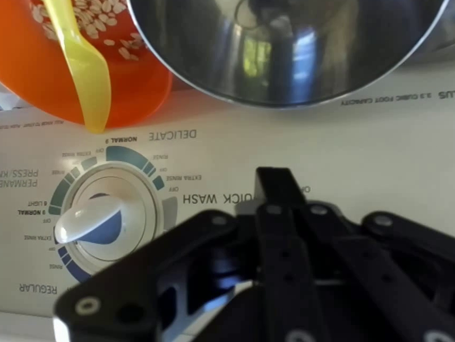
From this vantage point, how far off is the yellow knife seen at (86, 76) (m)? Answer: Approx. 0.216 m.
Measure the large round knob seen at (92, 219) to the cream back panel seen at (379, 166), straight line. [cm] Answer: Approx. 15.6 cm.
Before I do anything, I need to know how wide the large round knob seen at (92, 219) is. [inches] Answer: Approx. 0.7 in.
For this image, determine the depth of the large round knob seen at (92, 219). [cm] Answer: Approx. 21.7 cm.
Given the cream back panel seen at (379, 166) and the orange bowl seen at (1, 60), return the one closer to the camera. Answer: The cream back panel.
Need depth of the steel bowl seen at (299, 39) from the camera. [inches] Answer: Approx. 7.0 in.
